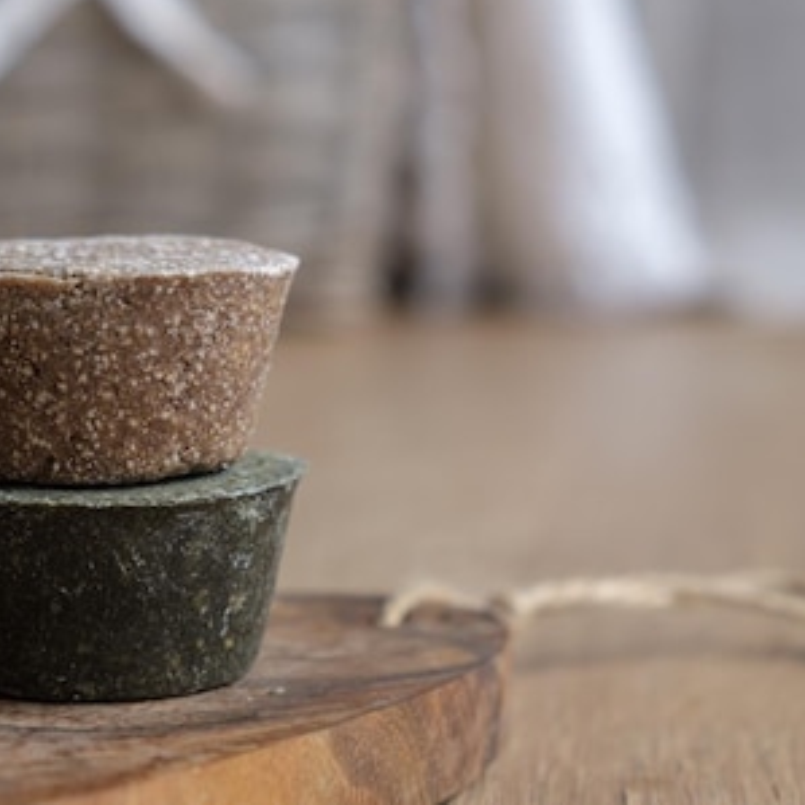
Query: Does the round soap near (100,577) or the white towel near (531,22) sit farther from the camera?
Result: white towel
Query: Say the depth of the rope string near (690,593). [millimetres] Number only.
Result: 597
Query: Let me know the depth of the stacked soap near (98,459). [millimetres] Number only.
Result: 519
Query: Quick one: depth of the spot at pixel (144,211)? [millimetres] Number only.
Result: 1049
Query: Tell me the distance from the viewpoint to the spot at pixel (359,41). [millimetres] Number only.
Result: 1075
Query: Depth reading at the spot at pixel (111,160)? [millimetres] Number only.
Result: 1047
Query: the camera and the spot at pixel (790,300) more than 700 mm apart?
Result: yes
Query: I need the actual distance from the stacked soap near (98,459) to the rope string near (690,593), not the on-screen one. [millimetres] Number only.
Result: 125
